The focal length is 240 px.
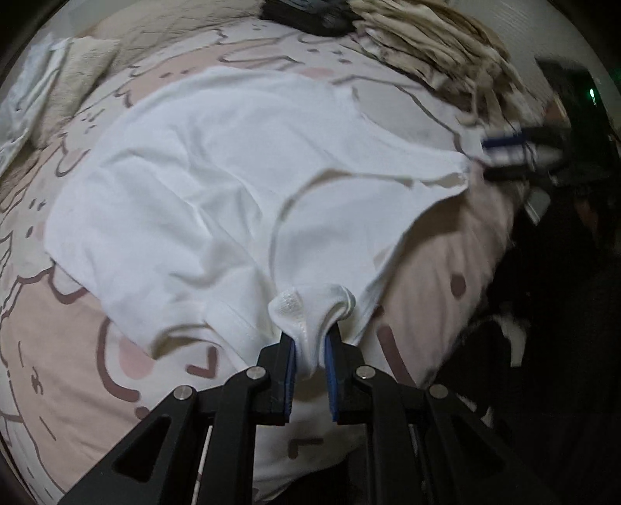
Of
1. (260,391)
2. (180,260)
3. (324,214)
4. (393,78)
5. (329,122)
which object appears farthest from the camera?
(393,78)

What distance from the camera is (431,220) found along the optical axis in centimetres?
19.7

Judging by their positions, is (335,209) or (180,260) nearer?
(180,260)

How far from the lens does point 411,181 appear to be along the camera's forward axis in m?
0.204

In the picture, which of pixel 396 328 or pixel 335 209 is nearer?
pixel 396 328

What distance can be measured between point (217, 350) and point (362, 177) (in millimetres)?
187

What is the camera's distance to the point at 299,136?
0.224 meters

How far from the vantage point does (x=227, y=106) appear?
0.244m

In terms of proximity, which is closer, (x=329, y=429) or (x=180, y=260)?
(x=329, y=429)

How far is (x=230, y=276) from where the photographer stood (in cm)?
14.7

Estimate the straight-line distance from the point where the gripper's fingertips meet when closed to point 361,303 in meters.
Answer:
0.047

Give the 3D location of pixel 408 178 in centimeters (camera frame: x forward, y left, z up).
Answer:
(20.5, -9.8, 8.4)

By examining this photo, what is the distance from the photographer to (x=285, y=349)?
9.2cm

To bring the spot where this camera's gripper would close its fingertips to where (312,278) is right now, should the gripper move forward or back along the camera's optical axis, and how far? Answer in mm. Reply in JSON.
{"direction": "forward", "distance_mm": 37}

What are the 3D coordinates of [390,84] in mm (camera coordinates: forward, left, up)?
(282, -132, 287)

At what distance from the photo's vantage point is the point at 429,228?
0.194 m

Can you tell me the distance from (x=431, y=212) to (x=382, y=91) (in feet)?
0.716

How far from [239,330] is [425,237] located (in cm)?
16.7

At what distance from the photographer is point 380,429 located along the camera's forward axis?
0.049 meters

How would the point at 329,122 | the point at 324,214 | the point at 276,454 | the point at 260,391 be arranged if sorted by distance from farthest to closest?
the point at 329,122, the point at 324,214, the point at 276,454, the point at 260,391

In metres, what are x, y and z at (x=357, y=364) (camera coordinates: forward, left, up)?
(0.082, -0.018, -0.037)

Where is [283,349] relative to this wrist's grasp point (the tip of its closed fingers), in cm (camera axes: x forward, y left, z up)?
(-3.9, 1.0, 0.1)

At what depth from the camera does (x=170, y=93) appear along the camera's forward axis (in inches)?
10.45

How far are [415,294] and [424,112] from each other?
266 mm

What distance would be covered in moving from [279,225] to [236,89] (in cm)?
24.4

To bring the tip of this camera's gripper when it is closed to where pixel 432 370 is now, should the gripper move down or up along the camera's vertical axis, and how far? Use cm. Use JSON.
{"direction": "down", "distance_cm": 5.2}

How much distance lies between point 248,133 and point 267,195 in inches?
3.64
